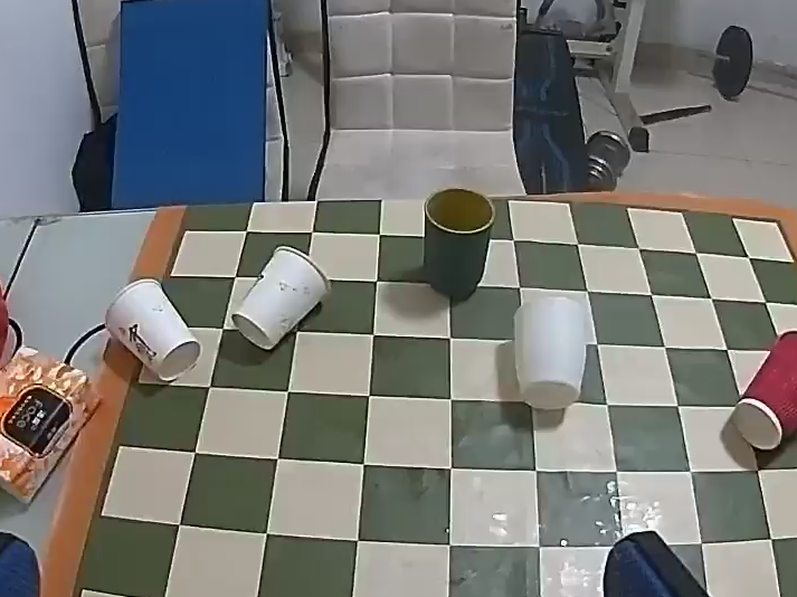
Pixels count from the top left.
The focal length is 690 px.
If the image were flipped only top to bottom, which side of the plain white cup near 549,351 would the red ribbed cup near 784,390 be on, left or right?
right

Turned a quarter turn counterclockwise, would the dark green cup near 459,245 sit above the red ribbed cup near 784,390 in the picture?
no

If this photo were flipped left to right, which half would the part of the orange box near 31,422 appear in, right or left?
right

